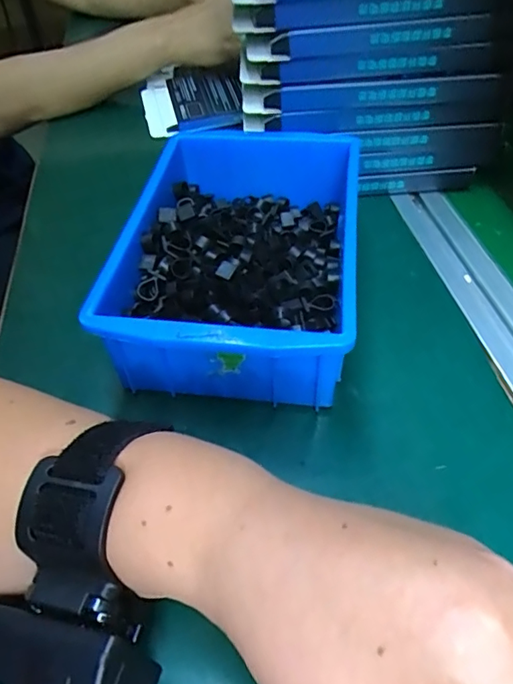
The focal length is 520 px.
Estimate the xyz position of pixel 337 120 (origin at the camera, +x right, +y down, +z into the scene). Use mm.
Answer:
(60, -164, 388)

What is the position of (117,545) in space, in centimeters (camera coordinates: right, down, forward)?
(-4.5, 6.6, 17.0)

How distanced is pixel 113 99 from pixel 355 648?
568 millimetres

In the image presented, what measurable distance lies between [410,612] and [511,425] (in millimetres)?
178

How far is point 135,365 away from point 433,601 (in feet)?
0.608

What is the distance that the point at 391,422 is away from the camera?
0.281 meters

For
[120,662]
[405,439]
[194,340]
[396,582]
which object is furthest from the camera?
[405,439]

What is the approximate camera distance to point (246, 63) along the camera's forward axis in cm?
39.0

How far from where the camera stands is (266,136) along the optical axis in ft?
1.256

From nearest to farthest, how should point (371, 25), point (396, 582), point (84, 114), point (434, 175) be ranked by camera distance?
1. point (396, 582)
2. point (371, 25)
3. point (434, 175)
4. point (84, 114)

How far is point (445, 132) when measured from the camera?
40.2 cm

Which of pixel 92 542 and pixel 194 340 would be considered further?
pixel 194 340

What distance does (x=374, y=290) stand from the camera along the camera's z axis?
34.5 centimetres

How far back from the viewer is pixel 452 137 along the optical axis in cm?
40.3

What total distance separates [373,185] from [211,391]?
239 mm

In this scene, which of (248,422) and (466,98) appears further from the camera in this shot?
(466,98)

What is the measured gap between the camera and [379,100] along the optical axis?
1.250 ft

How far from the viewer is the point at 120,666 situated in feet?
0.554

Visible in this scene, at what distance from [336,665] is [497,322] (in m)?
0.257

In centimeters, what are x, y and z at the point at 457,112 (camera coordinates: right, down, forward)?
(15.1, -17.2, 39.2)

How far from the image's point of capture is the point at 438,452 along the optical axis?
26.8 cm

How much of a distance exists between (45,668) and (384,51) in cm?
40.0

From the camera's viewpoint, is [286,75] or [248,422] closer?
[248,422]
